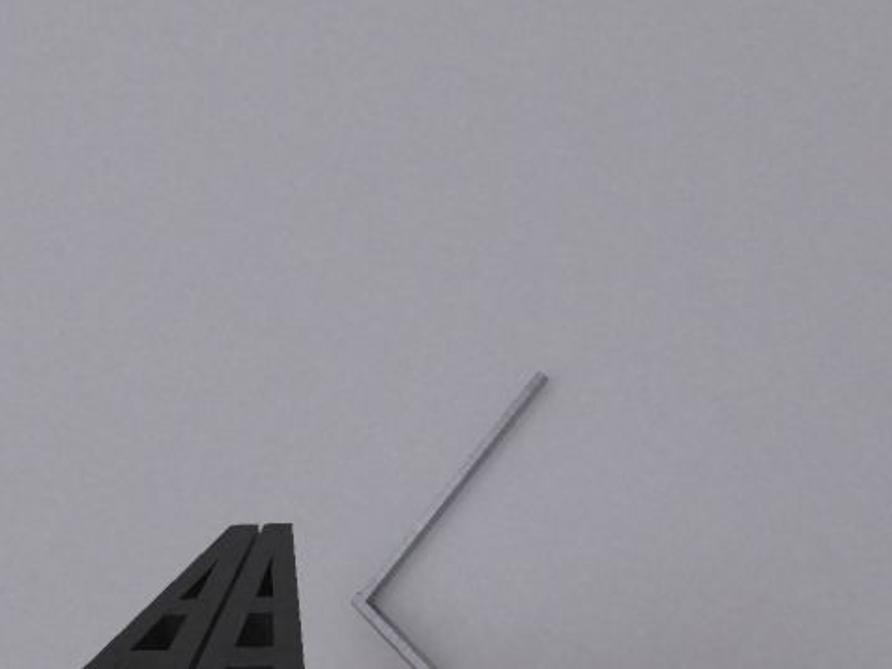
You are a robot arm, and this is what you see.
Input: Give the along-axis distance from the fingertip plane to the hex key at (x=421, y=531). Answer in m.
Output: 0.052 m
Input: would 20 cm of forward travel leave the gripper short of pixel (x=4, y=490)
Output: no
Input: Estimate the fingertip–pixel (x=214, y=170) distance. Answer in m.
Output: 0.182 m
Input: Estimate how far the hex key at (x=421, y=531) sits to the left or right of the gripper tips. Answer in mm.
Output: 26 mm right
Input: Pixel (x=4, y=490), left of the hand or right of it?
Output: left
